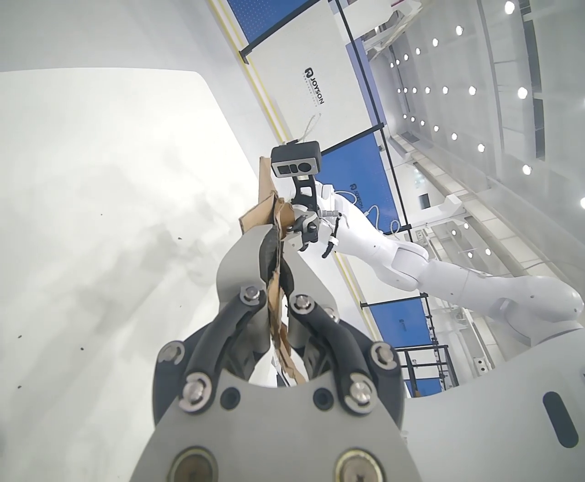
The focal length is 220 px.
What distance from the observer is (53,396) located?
168 mm

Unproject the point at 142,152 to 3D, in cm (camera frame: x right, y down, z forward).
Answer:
(-20.7, -14.1, 32.3)

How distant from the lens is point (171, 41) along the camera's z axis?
1.397 m

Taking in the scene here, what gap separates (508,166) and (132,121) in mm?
6184

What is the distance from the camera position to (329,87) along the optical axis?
2.345 m

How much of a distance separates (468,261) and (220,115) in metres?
6.395

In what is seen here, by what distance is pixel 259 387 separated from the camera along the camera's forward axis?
2.40 inches

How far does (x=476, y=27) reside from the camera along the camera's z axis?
130.74 inches

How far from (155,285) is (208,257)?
0.113m

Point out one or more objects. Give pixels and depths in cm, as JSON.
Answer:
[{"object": "white wall panel", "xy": [293, 54], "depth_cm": 226.5}, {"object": "blue panel", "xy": [366, 168], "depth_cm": 274.2}]

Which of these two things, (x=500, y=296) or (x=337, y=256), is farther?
(x=337, y=256)

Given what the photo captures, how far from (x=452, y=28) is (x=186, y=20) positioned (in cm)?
525.8

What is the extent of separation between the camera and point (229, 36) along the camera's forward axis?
2.253 m

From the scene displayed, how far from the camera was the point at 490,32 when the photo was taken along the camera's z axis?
3.135 m

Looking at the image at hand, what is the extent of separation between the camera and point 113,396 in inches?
8.26

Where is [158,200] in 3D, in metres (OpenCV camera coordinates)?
(-0.184, -0.068, 0.328)

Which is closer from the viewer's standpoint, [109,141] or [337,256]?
[109,141]

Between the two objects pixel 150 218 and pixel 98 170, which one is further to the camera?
pixel 150 218
